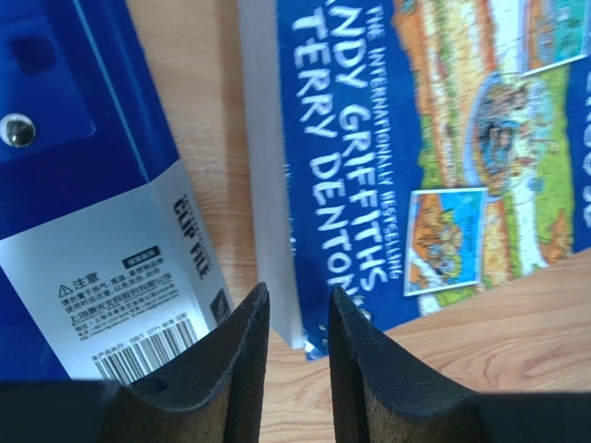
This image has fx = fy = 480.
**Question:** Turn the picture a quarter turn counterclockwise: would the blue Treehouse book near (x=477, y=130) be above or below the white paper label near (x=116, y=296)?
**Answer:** above

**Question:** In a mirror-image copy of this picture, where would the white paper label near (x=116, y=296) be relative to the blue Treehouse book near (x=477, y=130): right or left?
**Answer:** right

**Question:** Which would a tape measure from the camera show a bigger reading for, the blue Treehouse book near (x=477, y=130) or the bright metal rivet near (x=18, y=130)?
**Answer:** the blue Treehouse book

